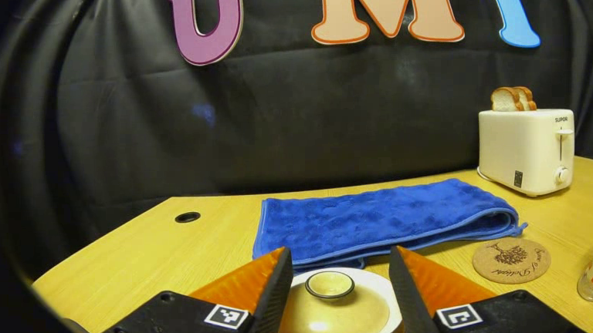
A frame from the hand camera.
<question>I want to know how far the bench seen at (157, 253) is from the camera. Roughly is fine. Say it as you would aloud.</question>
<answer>thirty-one centimetres</answer>
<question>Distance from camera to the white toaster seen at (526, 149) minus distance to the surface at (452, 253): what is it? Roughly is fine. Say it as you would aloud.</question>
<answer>four centimetres</answer>
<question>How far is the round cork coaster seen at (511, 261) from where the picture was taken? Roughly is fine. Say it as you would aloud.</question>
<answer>fifteen centimetres</answer>
